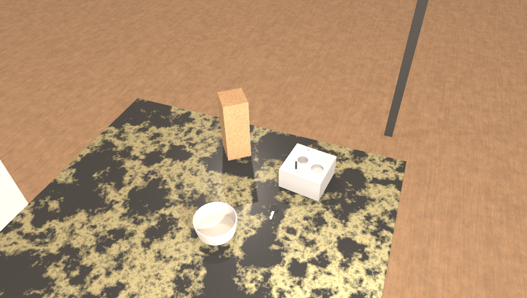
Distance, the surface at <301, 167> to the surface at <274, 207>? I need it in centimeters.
13.0

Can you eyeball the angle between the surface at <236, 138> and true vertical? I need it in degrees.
0

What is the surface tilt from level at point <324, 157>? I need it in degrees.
0

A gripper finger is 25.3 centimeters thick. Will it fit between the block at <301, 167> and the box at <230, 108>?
Nope

